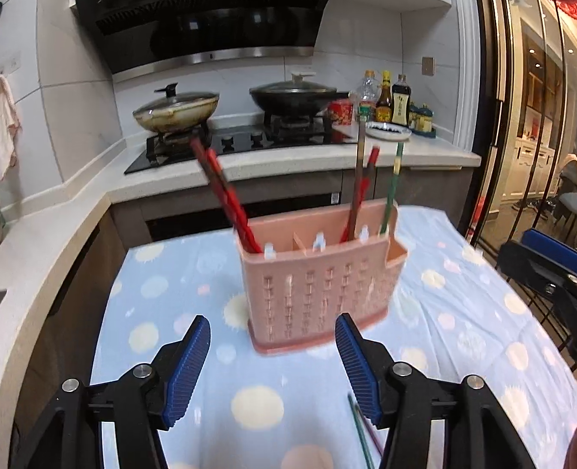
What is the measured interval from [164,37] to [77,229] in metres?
0.83

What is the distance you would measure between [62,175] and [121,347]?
1.956ft

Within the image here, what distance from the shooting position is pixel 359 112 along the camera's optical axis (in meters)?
1.04

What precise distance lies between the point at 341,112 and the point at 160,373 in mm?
1199

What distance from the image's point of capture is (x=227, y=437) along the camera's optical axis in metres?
0.20

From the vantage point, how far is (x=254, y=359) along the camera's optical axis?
281 millimetres

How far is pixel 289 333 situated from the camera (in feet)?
0.91

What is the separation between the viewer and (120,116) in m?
0.96

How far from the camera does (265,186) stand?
72.6cm

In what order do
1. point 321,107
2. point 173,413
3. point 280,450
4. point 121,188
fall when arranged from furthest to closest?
point 321,107 > point 121,188 > point 280,450 > point 173,413

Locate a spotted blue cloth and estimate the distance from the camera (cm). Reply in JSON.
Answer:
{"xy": [193, 271], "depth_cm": 40.5}

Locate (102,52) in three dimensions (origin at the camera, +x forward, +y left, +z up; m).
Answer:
(0.671, 0.725, 0.760)

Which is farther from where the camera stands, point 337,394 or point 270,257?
point 337,394

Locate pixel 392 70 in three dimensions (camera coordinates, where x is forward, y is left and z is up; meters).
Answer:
(1.147, -0.574, 0.887)

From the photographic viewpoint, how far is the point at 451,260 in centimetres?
42.9

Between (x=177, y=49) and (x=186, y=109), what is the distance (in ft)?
1.31

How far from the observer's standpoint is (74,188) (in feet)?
1.93

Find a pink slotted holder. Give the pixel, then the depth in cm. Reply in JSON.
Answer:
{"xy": [320, 280], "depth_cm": 23.9}

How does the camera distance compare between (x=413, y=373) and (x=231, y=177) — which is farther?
(x=231, y=177)
